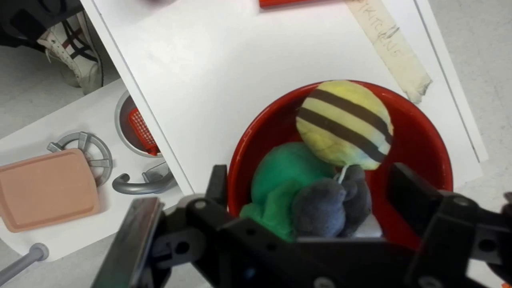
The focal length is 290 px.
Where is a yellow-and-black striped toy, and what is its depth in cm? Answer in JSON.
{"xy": [344, 121], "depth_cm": 16.1}
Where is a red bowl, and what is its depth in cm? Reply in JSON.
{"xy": [418, 149], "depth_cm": 21.4}
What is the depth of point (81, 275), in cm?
122.0
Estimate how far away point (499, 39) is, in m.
1.004
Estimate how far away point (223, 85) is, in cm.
25.5
